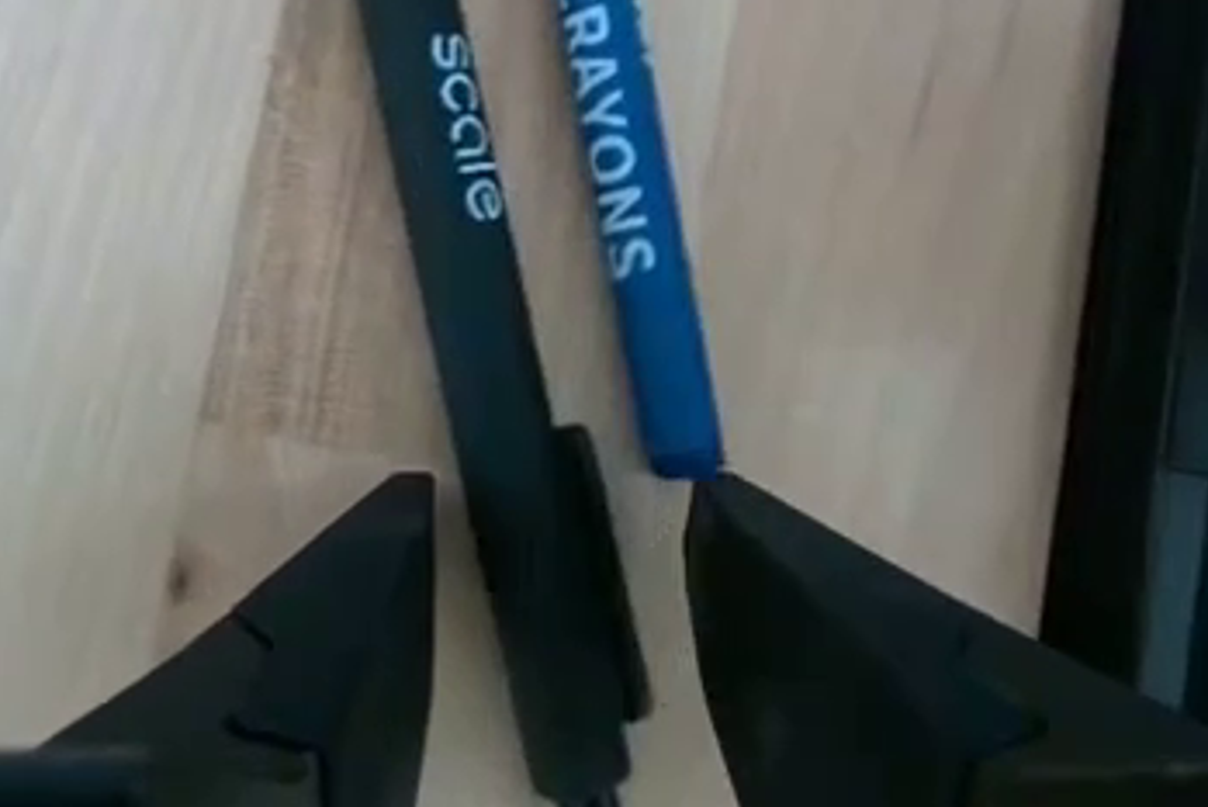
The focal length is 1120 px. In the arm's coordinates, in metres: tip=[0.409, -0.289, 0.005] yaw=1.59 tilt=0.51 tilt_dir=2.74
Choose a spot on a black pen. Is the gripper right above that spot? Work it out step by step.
Black pen: at (475, 258)
Where the gripper would land: (553, 535)
Gap right in the picture ≈ -0.008 m
Gap up in the picture ≈ 0.026 m
Picture right, in the arm's axes = (cos(yaw), sin(yaw)) = (cos(1.59), sin(1.59)) = (-0.019, 1.000)
Picture up, in the arm's axes = (-sin(yaw), cos(yaw)) = (-1.000, -0.019)
Move = gap right × picture right + gap up × picture up = -0.008 × (-0.019, 1.000) + 0.026 × (-1.000, -0.019) = (-0.026, -0.008) m
Goal = tip + move = (0.409, -0.289) + (-0.026, -0.008) = (0.383, -0.297) m
Length of the move = √((-0.026)² + (-0.008)²) = 0.027 m
Lined up (within 0.02 m)? 0.027 ≥ 0.02, so no
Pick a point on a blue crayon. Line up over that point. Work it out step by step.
Blue crayon: at (610, 119)
Where the gripper would land: (553, 535)
Gap right in the picture ≈ 0.005 m
Gap up in the picture ≈ 0.040 m
Picture right, in the arm's axes = (cos(yaw), sin(yaw)) = (cos(1.59), sin(1.59)) = (-0.019, 1.000)
Picture up, in the arm's axes = (-sin(yaw), cos(yaw)) = (-1.000, -0.019)
Move = gap right × picture right + gap up × picture up = 0.005 × (-0.019, 1.000) + 0.040 × (-1.000, -0.019) = (-0.040, 0.004) m
Goal = tip + move = (0.409, -0.289) + (-0.040, 0.004) = (0.369, -0.285) m
Length of the move = √((-0.040)² + 0.004²) = 0.040 m
Lined up already (within 0.02 m)? 0.040 ≥ 0.02, so no
